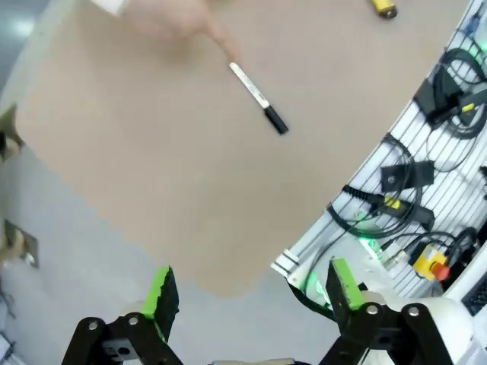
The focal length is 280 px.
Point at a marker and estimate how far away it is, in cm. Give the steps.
Pixel: (271, 114)
Opposite edges: (231, 62), (285, 132)
Apparent span = sqrt((285 - 231)**2 + (132 - 62)**2) = 88 px
True span ~ 13.5 cm
Depth = focal length * true span / apparent span = 280 * 13.5 / 88 = 43.0 cm
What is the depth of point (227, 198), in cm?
44.2
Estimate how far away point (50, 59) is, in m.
0.39
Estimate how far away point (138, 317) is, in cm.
10.0
